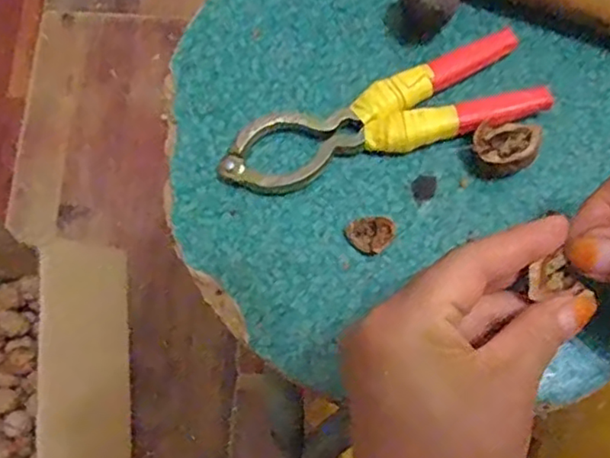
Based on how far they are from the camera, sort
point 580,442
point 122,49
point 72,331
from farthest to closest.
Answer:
point 122,49 → point 72,331 → point 580,442

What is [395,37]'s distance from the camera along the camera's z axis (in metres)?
0.334

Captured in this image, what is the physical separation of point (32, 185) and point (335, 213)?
626 mm

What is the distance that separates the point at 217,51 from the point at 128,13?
2.088ft

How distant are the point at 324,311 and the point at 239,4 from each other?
0.570ft

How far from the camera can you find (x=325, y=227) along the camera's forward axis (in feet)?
0.986

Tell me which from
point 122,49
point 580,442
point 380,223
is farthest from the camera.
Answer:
point 122,49

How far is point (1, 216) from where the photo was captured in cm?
79.6

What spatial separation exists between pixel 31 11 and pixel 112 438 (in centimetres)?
64.0

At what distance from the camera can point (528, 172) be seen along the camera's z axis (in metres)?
0.302

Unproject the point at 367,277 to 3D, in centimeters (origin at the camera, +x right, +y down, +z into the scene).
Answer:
(3.0, 2.3, 29.1)

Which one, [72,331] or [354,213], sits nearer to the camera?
[354,213]

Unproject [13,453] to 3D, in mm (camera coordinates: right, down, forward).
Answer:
(-310, 240, 666)

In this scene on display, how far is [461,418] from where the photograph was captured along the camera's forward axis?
194mm

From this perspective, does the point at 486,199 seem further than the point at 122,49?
No

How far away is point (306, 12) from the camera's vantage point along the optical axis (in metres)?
0.342

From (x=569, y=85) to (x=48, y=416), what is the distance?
1.575 feet

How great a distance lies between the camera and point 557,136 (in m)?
0.310

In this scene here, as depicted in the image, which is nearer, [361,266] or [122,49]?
[361,266]

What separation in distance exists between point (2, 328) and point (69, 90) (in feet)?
1.118

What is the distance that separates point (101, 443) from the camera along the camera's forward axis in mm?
558

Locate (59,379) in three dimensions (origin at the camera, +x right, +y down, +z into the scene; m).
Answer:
(-0.215, 0.134, 0.551)

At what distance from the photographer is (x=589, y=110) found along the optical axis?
1.028ft
